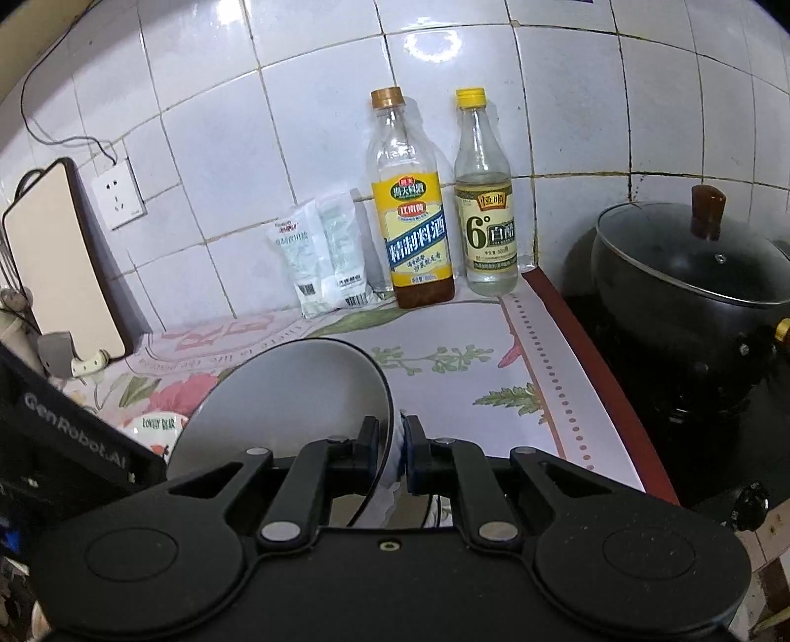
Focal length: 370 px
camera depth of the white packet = 43 centimeters.
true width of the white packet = 9 centimeters.
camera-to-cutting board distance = 44 centimeters.
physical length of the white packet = 14 centimeters.
